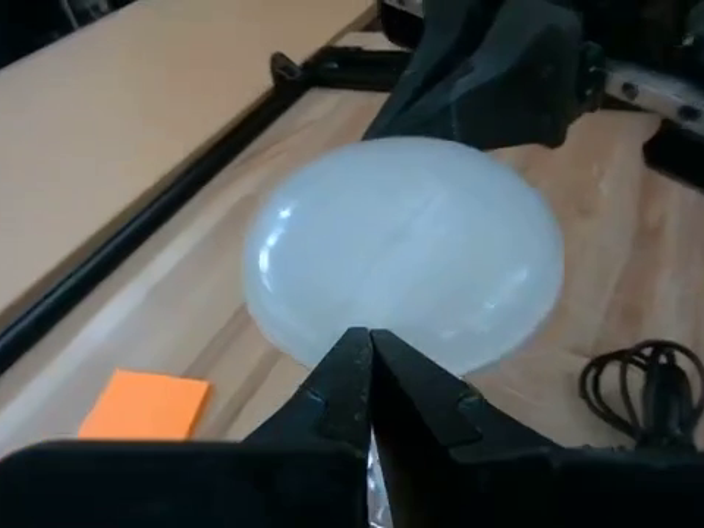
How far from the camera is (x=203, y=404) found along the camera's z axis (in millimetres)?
294

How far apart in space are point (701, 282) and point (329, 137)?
34.6 cm

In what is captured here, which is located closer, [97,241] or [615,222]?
[615,222]

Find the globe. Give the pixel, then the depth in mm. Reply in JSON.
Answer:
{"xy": [408, 251], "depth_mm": 134}

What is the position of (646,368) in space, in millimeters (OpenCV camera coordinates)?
(156, 56, 265)

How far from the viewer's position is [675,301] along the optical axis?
1.015 ft

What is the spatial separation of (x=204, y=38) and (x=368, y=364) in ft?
2.927

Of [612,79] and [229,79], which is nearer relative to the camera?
[612,79]

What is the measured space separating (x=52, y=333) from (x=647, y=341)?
1.351ft

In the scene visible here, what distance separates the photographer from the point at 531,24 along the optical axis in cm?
17.0

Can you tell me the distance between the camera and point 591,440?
0.255 m

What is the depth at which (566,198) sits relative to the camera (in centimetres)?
39.0

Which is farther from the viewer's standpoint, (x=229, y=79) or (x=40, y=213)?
(x=229, y=79)

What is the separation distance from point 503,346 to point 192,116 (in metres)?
0.583

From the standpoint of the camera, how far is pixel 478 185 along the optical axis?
0.148 meters

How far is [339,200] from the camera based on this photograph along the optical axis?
0.490 ft

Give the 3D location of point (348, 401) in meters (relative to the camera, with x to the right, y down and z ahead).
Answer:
(-0.001, 0.020, 0.069)

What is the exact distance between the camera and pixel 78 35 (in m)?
0.995
